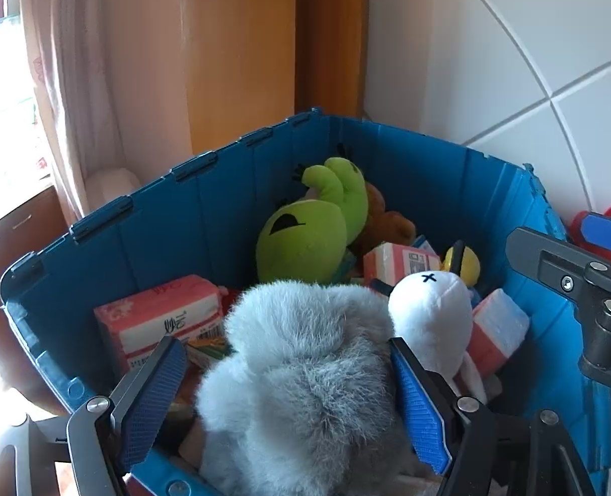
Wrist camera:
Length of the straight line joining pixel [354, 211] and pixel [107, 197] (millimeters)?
Roughly 950 millimeters
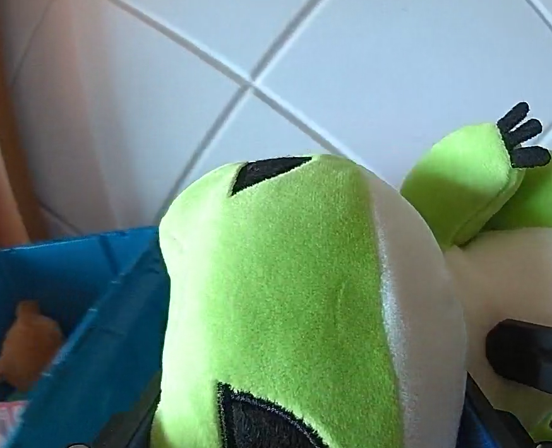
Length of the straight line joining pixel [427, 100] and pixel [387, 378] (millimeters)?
Roughly 582 millimeters
